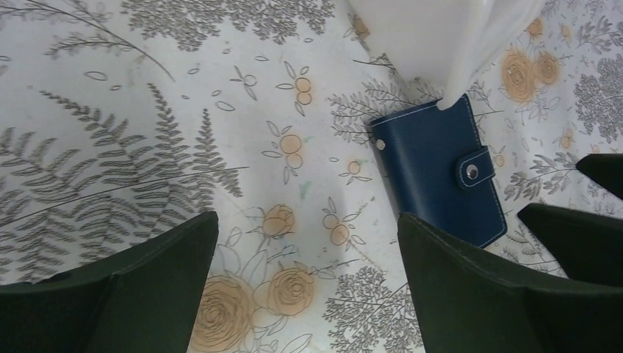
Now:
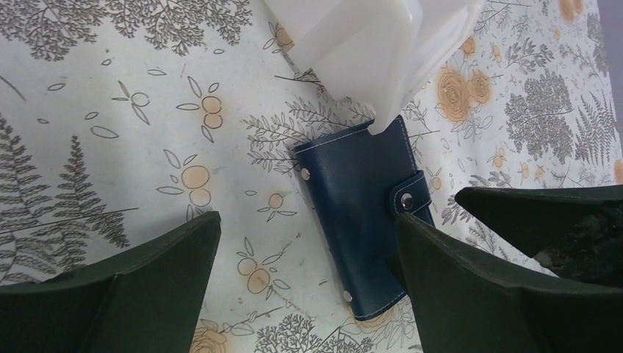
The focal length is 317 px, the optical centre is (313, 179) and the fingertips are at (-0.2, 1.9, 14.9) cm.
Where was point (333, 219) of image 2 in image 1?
[403, 186]
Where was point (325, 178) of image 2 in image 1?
[397, 148]
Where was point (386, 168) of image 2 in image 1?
[452, 142]
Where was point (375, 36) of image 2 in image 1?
[447, 20]
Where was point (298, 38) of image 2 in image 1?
[374, 27]
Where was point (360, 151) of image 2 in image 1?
[428, 125]
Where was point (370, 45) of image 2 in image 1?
[442, 29]
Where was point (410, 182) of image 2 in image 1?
[475, 154]
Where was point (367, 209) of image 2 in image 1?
[435, 178]
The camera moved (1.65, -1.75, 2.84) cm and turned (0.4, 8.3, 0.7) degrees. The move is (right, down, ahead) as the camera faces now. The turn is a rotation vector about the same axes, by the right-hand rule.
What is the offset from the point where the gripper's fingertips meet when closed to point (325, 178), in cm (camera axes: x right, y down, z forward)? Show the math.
In image 1: (397, 148)
Lens distortion: small
Corrected for the turn = (397, 148) rotated by (-0.4, -8.3, -0.7) degrees = (349, 150)
Parallax in y = 150 - 178 = -28 px
Pixels from centre = 150 - 179 = -29 px
Depth = (focal length * move down - pixels from centre * move ahead) / parallax = (317 * (-1.75) - (-29) * 2.84) / (-28) = (-554.75 - (-82.36)) / (-28) = -472.39 / (-28) = 16.9 cm
Right of the camera = (x - centre x) * depth / focal length = (325 - 313) * 16.9 / 317 = 0.6 cm
Down from the camera = (y - centre y) * depth / focal length = (178 - 179) * 16.9 / 317 = -0.1 cm
Offset = (right, down, depth) - fingertips = (0.6, -0.1, 16.9) - (-0.2, 1.9, 14.9) = (0.8, -2.0, 2.0) cm
Between the fingers? no
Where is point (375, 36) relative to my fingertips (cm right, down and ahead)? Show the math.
In image 1: (447, 20)
Lens distortion: small, but there's too little parallax to triangulate reliably
Depth by eye: about 13.2 cm
Right of the camera = (x - centre x) * depth / focal length = (375 - 313) * 13.2 / 317 = 2.6 cm
Down from the camera = (y - centre y) * depth / focal length = (36 - 179) * 13.2 / 317 = -6.0 cm
Offset = (right, down, depth) - fingertips = (2.6, -6.0, 13.2) - (-0.2, 1.9, 14.9) = (2.8, -7.9, -1.7) cm
Between the fingers? no
